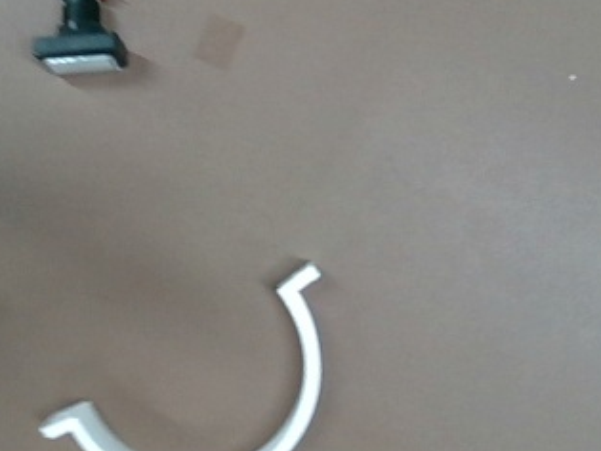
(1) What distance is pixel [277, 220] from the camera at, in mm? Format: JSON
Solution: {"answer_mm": 457}
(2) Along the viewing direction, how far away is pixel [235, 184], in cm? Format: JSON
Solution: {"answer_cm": 45.4}
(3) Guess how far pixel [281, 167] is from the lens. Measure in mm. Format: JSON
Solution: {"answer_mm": 454}
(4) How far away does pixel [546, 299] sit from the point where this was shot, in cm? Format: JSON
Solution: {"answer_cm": 46.5}
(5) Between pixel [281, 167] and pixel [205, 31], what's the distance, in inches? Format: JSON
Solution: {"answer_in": 3.8}
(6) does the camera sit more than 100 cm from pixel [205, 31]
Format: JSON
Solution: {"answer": false}
